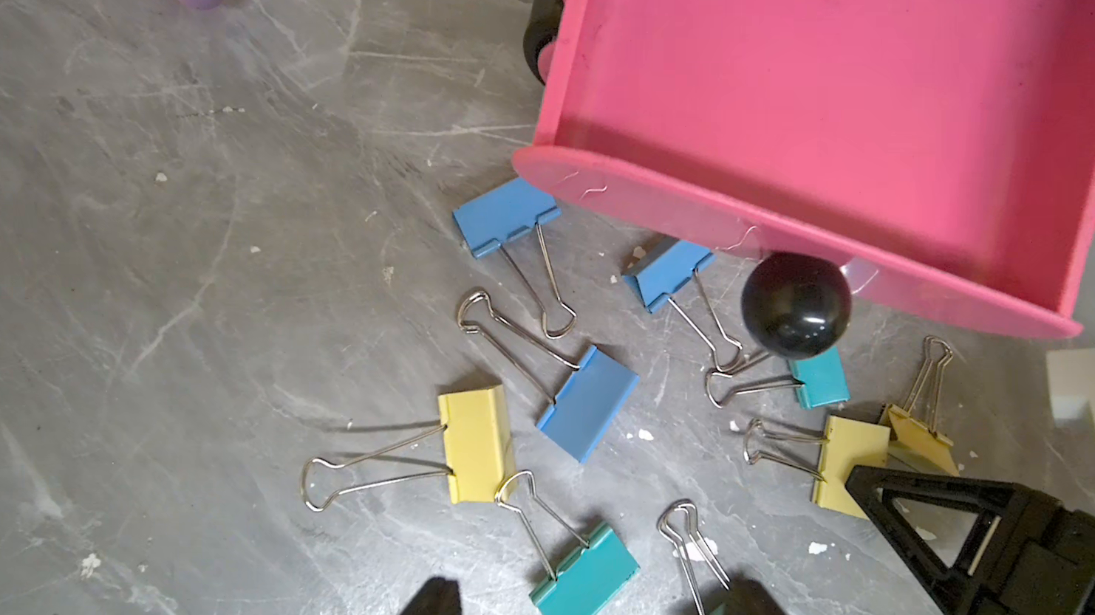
Quick one: depth of the pale yellow binder clip at (x=474, y=427) (centimeters)? Digits only.
24.0
I need the width of the black knob. (Unit: centimeters) Digits only.
2.9
Please tell me the depth of the black knob as seen from the camera. (Unit: centimeters) Digits only.
13.6
Checking: how far is the teal clip at (x=578, y=588) from my camera right now (centimeters)? Digits only.
24.5
